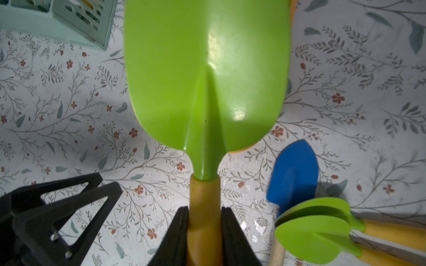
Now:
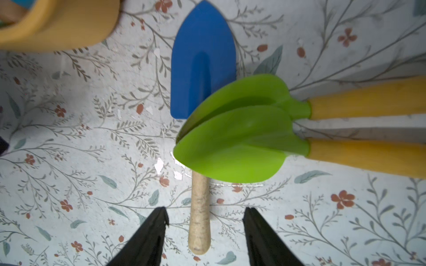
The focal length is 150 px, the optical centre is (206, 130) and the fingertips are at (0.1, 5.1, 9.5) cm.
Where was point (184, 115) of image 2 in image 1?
[276, 201]
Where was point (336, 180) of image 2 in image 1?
out of view
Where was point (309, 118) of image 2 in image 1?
[362, 232]
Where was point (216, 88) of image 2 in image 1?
[301, 191]
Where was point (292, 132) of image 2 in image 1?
[348, 236]
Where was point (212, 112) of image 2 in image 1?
[302, 208]
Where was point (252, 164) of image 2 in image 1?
[316, 249]
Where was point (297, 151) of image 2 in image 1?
[351, 251]
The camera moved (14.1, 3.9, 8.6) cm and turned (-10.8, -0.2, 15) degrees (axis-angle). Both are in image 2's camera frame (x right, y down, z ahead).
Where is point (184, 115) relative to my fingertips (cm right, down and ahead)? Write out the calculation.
Match in image 1: (276, 201)
Lens distortion: small
With the camera's turn undone = (276, 201) rotated by (10.8, 0.2, -15) degrees = (284, 150)
Parallax in x = 284 - 184 = 100 px
Pixels from centre = 284 - 206 = 78 px
Depth = (focal length * move right - pixels from centre * move ahead) / parallax = (150 * 14.1 - 78 * 8.6) / 100 = (2115 - 670.8) / 100 = 1444.2 / 100 = 14.4 cm
Right of the camera = (x - centre x) * depth / focal length = (184 - 206) * 14.4 / 150 = -2.1 cm
Down from the camera = (y - centre y) * depth / focal length = (115 - 130) * 14.4 / 150 = -1.4 cm
From the fingertips = (right, down, depth) - fingertips = (-2.1, -1.4, 14.4) - (0.1, 5.1, 9.5) = (-2.2, -6.5, 4.9) cm
Between the fingers? no
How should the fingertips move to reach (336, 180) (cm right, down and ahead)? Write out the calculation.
Match in image 1: out of view, so can't triangulate
Estimated depth: about 14.5 cm
Right of the camera: about 12.7 cm
Down from the camera: about 4.6 cm
From the fingertips = (right, down, depth) - fingertips = (12.7, 4.6, 14.5) - (0.1, 5.1, 9.5) = (12.6, -0.5, 5.0) cm
Between the fingers? no
